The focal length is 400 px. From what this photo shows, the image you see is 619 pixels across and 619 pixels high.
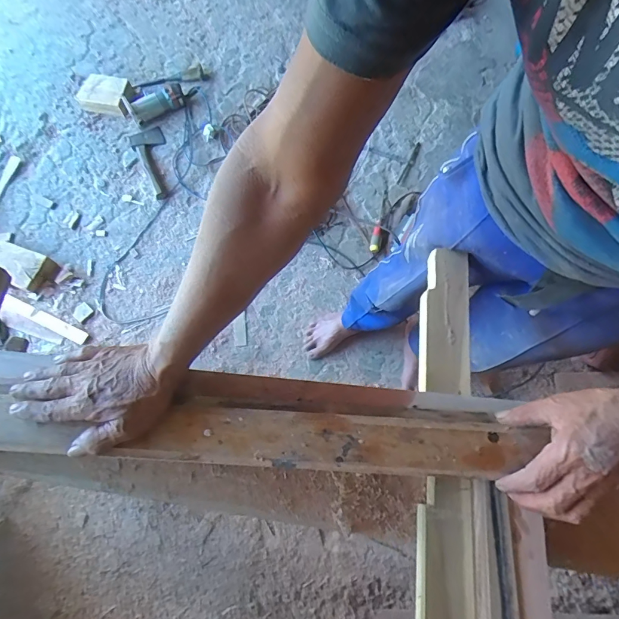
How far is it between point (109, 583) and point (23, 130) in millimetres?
1453

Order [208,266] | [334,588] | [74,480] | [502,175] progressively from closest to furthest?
[208,266] < [502,175] < [74,480] < [334,588]

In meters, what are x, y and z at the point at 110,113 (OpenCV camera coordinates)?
(-0.693, -0.685, 1.407)

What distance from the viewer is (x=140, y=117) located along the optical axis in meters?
1.381

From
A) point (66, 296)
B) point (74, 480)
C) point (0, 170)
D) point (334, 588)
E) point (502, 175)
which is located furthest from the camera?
point (0, 170)

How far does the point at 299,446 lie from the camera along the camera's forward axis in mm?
418

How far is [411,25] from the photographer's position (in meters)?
0.212

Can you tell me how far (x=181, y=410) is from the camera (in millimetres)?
428

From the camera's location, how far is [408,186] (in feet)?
4.528

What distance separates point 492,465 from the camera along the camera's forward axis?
1.365ft

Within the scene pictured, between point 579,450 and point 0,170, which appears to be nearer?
point 579,450

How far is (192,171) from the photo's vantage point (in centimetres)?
138.1

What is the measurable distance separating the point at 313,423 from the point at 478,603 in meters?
0.235

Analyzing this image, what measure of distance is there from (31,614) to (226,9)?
209.2 cm

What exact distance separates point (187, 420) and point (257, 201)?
24.5cm

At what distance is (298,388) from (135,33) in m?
1.692

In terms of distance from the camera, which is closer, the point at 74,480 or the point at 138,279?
the point at 74,480

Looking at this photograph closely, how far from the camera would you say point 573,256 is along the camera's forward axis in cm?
36.2

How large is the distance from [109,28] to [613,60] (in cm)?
183.6

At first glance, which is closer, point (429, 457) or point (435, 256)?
point (429, 457)

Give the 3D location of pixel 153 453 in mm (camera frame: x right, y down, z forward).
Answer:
(-160, 149, 415)

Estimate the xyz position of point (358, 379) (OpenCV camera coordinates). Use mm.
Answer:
(145, 207, 1190)

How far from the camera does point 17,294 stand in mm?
1221
